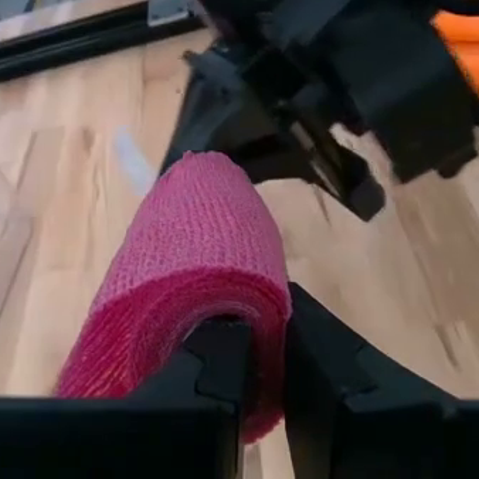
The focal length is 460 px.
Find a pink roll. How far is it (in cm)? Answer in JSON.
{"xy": [196, 271], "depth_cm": 8.5}
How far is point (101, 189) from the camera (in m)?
0.43
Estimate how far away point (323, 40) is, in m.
0.18
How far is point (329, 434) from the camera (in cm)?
6.5
